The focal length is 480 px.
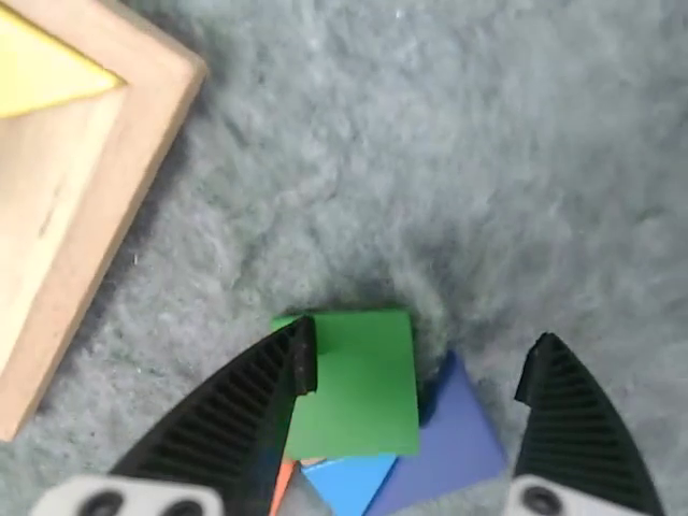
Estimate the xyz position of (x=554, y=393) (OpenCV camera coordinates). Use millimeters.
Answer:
(40, 27, 98)

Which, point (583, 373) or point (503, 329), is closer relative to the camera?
point (583, 373)

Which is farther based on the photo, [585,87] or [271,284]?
[271,284]

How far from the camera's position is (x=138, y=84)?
0.097 meters

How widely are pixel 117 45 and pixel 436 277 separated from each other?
3.37 inches

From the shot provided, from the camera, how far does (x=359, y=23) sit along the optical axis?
0.099m

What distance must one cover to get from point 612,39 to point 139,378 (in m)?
0.145

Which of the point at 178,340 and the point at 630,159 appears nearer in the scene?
the point at 630,159

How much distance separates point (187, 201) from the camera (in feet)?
0.379

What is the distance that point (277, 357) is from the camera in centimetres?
10.8

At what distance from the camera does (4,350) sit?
134mm

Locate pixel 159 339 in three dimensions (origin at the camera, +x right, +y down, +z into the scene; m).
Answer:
(-0.054, 0.022, 0.134)

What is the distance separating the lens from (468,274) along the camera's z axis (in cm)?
12.2

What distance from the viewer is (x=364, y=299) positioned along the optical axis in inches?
4.95

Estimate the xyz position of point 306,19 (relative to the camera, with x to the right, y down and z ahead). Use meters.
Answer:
(-0.010, -0.048, 0.099)

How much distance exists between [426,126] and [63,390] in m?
0.126

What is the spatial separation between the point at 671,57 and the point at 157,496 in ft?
0.412

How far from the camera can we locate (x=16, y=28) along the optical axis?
9.1 centimetres

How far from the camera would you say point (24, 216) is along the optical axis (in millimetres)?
116

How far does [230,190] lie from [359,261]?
0.116ft

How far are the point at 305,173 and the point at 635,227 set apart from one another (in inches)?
3.12
